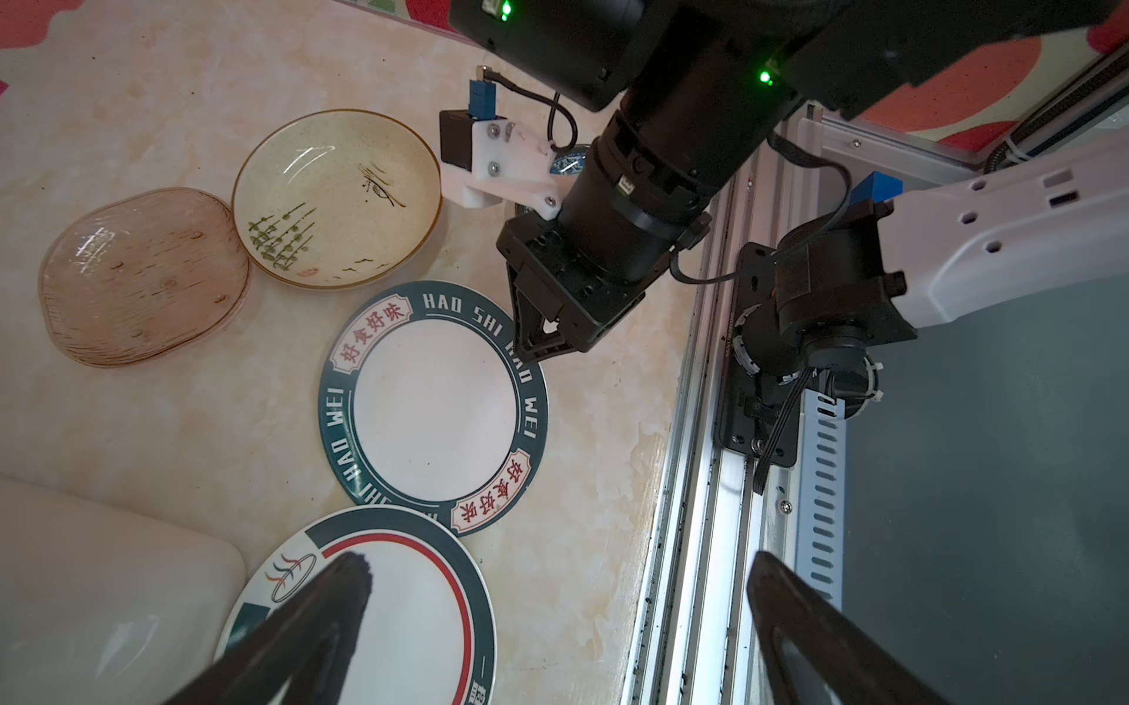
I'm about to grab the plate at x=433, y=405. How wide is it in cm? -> 19.5
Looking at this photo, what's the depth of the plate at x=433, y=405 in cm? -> 33.2
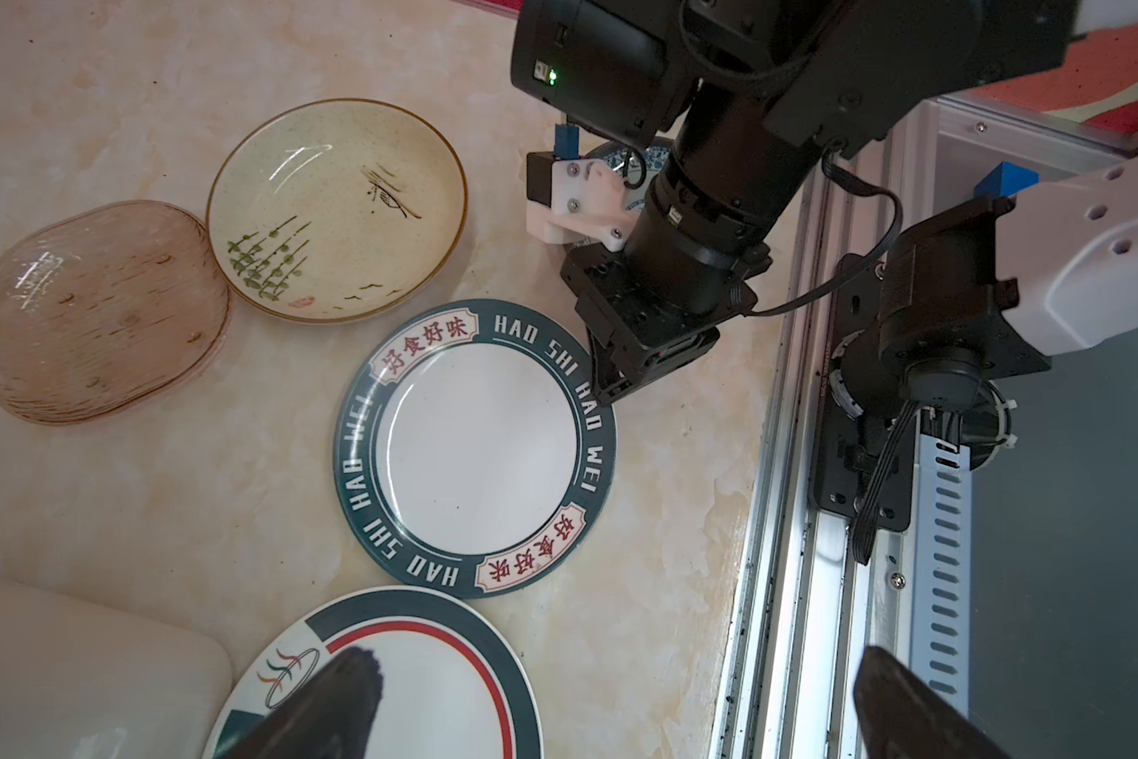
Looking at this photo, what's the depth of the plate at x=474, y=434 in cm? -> 34.5
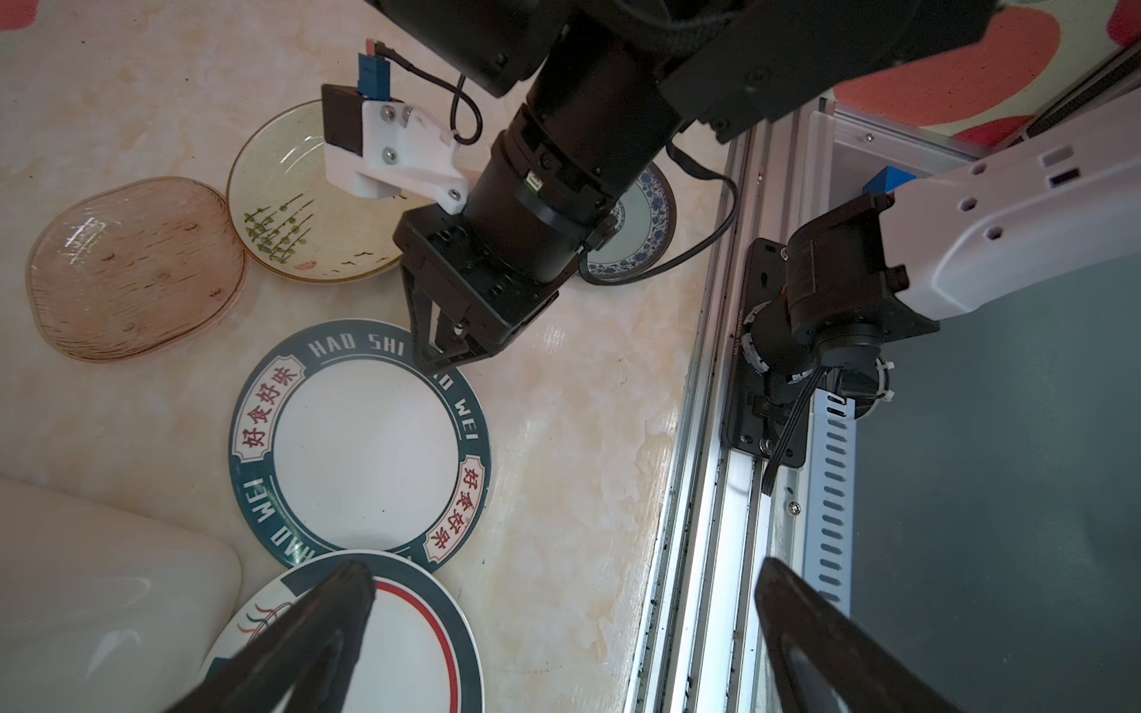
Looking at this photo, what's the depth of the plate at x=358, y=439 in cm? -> 31.4
